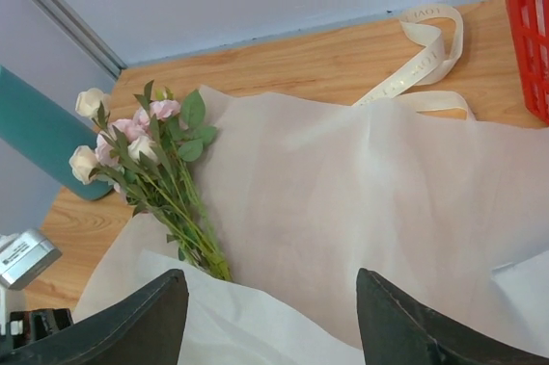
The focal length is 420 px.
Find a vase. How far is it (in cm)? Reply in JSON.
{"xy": [33, 124], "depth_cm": 54.2}
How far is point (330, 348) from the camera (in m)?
0.387
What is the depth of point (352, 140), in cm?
48.5
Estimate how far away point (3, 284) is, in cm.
28.3
